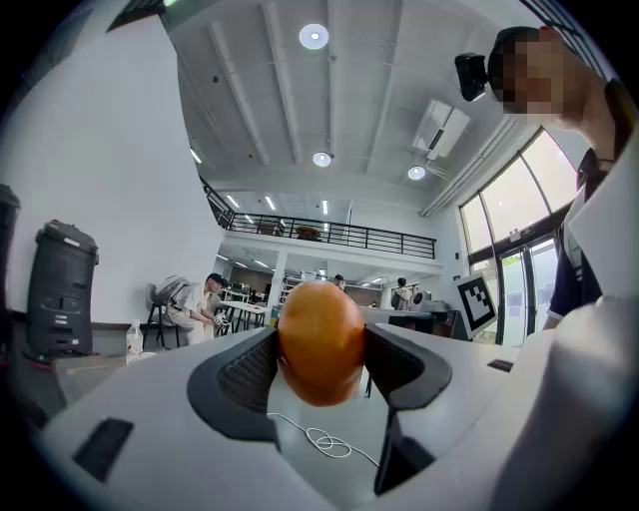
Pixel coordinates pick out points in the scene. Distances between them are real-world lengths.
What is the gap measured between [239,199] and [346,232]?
19.700 ft

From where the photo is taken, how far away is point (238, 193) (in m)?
6.702

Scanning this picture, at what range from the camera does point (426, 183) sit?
4.851m

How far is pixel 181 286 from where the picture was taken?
1.395 metres

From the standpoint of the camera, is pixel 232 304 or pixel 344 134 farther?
pixel 344 134

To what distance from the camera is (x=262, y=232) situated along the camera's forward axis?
5.357 metres

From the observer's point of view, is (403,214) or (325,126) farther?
(403,214)

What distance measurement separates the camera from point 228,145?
4.625 m

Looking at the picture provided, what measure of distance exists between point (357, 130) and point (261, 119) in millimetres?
3175

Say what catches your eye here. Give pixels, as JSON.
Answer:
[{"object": "orange", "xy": [320, 339]}]

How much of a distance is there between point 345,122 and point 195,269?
5.466m

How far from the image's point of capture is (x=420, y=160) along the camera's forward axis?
4.077 m

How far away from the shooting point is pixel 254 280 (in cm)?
752.7

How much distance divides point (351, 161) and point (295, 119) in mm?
2455

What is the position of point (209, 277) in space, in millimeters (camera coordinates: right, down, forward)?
(-1445, 310, 1687)

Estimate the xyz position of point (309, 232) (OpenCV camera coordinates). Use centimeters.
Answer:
(-41.9, -79.8, 537.5)

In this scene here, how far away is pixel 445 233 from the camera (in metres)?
4.285

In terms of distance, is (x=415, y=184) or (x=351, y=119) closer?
(x=351, y=119)
